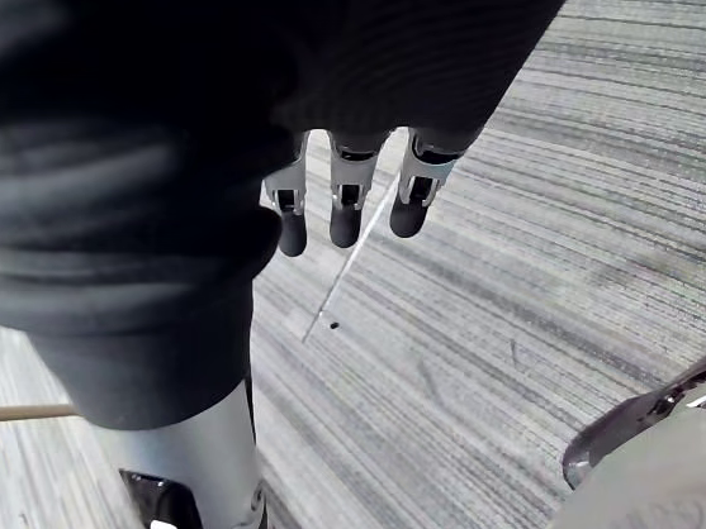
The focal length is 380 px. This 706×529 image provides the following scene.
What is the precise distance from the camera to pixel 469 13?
6.7 centimetres

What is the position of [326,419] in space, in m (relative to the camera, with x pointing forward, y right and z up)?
(0.517, -0.038, -0.214)

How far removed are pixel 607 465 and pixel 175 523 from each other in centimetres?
23.0

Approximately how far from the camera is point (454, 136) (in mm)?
119

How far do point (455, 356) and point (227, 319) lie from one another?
42.0 centimetres

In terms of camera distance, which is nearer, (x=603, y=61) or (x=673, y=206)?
(x=673, y=206)

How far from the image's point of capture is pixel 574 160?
423mm

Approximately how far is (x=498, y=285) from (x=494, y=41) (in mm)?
390

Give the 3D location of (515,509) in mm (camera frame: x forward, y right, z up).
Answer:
(377, 159, -242)

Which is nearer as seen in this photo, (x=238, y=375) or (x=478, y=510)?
(x=238, y=375)

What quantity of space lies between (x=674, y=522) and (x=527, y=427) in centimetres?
25.4

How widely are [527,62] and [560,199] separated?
0.561 feet

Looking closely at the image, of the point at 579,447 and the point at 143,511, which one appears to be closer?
the point at 143,511

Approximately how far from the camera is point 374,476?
0.46 m

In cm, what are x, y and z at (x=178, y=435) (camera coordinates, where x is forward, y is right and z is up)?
(5.8, -2.7, -2.7)

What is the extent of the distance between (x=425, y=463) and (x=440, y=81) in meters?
0.45

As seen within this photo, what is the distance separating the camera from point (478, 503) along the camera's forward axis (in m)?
0.40

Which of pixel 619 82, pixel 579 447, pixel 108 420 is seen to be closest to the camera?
pixel 108 420

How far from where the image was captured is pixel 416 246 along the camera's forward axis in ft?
1.64

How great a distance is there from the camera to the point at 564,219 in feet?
1.36

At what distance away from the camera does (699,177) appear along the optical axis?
14.38 inches

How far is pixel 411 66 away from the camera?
7.6 cm

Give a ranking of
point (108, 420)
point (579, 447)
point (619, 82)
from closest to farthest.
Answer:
1. point (108, 420)
2. point (579, 447)
3. point (619, 82)
